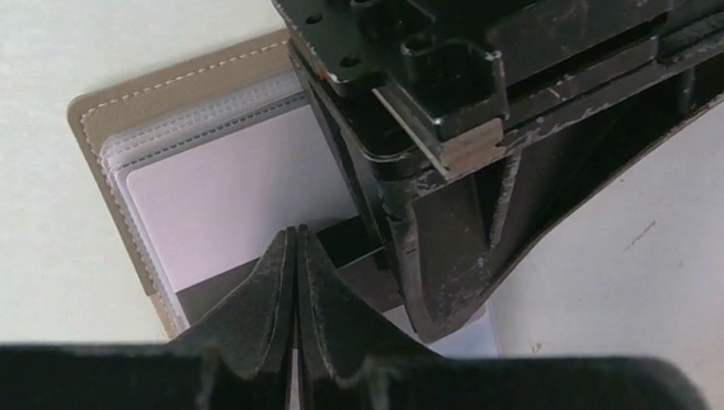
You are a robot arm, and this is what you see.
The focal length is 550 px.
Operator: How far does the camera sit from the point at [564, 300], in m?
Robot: Estimated at 0.218 m.
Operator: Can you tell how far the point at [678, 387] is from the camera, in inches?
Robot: The camera is 1.4 in from the point at [678, 387].
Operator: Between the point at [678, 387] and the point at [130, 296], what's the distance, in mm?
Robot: Straight line: 153 mm.
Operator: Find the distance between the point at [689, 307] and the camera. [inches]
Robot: Around 9.6 in.
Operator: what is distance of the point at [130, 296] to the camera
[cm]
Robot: Roughly 15.9 cm.
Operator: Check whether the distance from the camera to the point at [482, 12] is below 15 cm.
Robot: Yes
